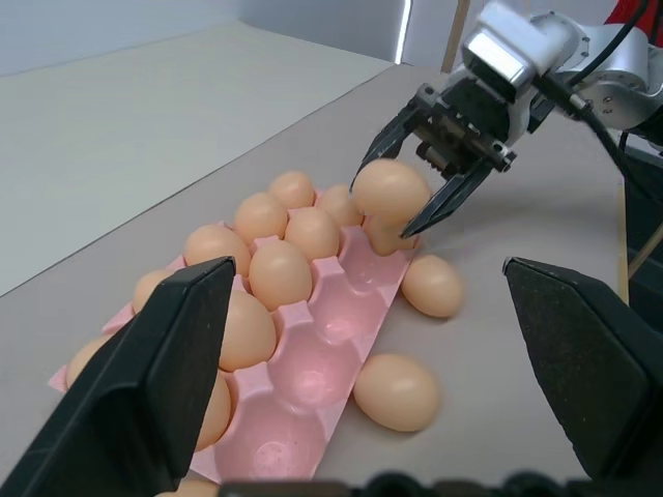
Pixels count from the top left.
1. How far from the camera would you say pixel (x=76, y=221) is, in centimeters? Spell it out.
thirty-two centimetres
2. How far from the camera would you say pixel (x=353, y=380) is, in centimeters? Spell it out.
twenty-one centimetres
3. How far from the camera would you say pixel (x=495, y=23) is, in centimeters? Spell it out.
twenty-four centimetres
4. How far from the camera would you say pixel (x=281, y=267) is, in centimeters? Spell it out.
twenty-four centimetres
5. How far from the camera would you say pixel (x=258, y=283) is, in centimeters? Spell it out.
twenty-four centimetres
